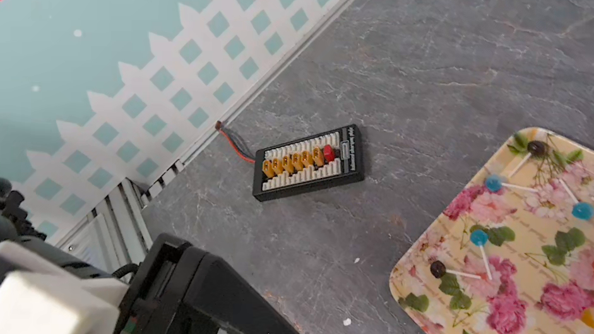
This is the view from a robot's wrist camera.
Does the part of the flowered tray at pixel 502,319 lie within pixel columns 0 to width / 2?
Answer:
No.
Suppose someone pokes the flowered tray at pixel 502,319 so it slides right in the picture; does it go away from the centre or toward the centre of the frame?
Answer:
Away from the centre.
